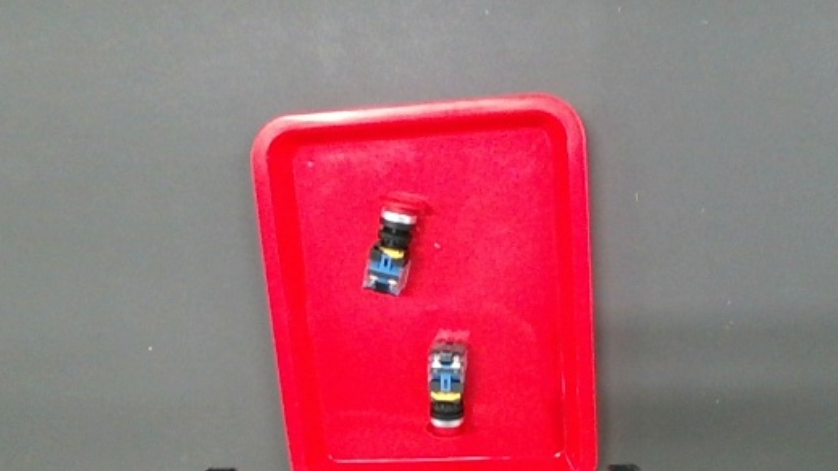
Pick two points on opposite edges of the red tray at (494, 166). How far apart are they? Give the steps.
Real size ≈ 26.8 cm
Edge pixels: (272, 318), (590, 291)
Size in the image = √((590 − 272)² + (318 − 291)²) = 319 px
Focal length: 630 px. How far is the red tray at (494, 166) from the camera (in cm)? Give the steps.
Distance = focal length × real size ÷ size in the image = 630 × 26.8 ÷ 319 = 52.9 cm
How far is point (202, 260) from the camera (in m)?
0.550
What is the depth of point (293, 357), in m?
0.539
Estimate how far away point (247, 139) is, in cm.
52.7
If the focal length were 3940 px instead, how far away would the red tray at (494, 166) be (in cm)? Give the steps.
Distance = focal length × real size ÷ size in the image = 3940 × 26.8 ÷ 319 = 331.0 cm
